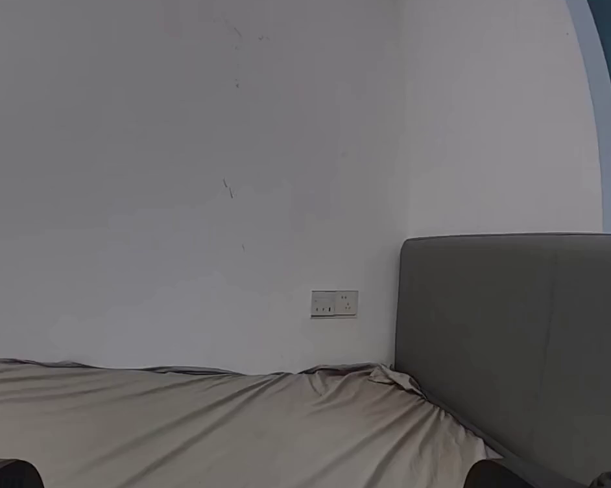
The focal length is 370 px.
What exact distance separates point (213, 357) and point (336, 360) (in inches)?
18.31

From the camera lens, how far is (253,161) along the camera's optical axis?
1281 millimetres

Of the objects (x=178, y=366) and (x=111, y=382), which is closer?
(x=111, y=382)

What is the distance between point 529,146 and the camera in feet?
2.663

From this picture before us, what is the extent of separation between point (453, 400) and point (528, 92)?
851 millimetres

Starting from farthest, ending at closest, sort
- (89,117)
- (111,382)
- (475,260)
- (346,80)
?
(346,80) > (89,117) > (111,382) > (475,260)

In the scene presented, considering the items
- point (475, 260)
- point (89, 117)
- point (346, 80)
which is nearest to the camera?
point (475, 260)

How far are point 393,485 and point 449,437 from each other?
282mm

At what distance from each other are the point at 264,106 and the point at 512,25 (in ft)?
2.845

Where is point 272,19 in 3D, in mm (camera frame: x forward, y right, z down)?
(1302, -99, -895)

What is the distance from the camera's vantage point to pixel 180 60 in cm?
122.4

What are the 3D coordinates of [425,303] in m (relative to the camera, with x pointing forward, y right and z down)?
(1.168, 0.398, 0.186)

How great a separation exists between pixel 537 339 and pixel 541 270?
14.2cm

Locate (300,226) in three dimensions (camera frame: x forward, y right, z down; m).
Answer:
(1.317, -0.016, -0.063)

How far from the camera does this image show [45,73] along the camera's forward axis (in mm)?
1102

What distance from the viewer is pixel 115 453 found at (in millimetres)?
624

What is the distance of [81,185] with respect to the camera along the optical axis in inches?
44.91

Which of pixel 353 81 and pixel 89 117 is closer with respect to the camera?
pixel 89 117

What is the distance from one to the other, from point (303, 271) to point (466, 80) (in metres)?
0.861

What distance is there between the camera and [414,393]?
1125mm

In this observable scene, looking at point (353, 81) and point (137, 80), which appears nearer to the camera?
point (137, 80)

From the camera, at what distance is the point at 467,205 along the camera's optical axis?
1.088 meters

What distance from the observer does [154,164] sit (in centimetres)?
120.3
